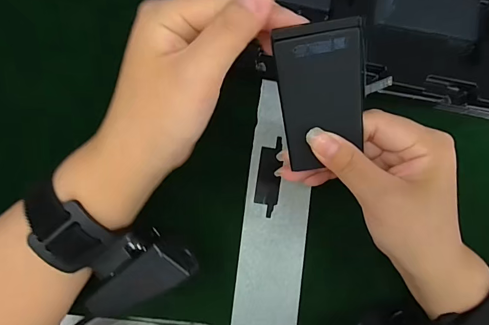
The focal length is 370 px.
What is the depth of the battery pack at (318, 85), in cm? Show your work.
Edges: (301, 24), (319, 169)
True size: about 8.1 cm
Size in pixels = sqrt((319 - 301)^2 + (169 - 24)^2) = 146 px
Depth = focal length * true size / size in pixels = 370 * 8.1 / 146 = 20.5 cm
